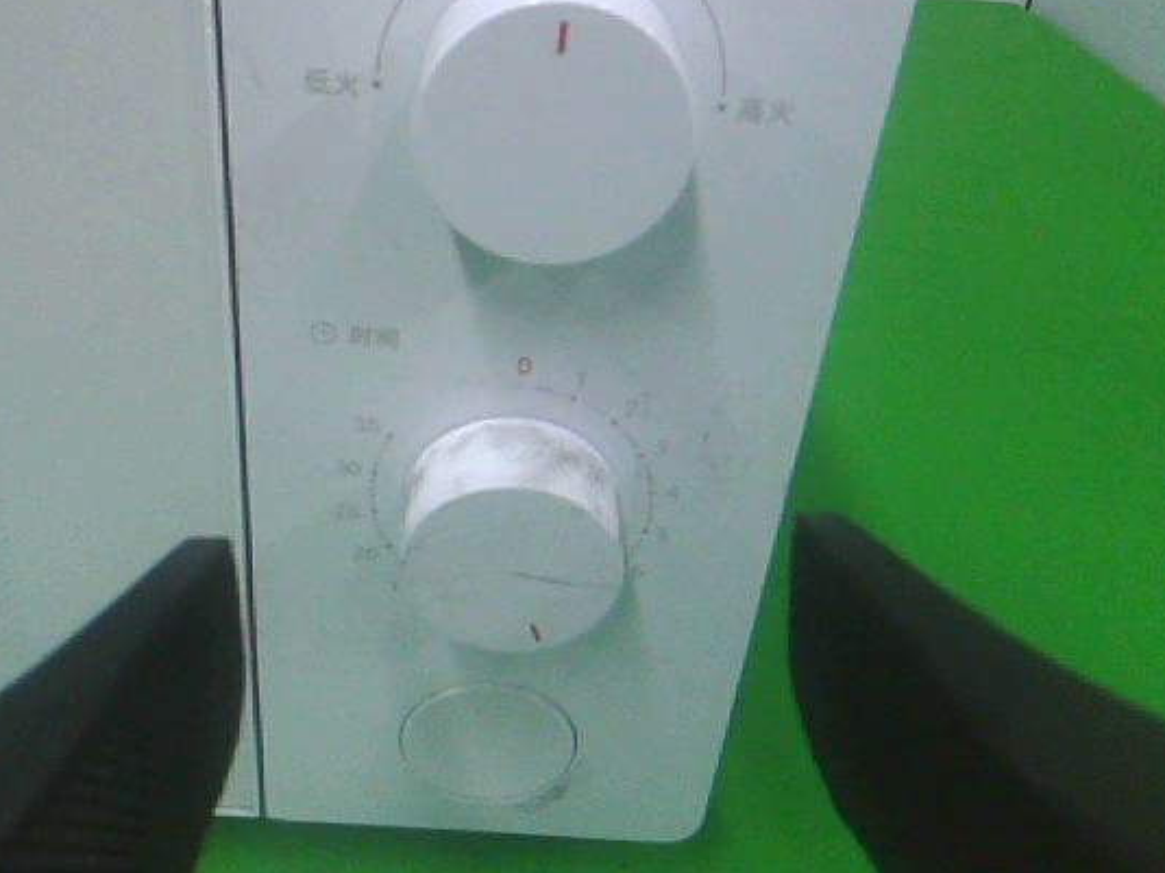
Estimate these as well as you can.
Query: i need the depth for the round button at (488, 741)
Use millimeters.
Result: 216 mm.
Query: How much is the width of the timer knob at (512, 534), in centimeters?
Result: 3.4 cm.
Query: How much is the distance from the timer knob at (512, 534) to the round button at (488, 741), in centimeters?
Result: 6.9 cm.
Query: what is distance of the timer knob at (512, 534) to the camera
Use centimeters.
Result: 16.9 cm.
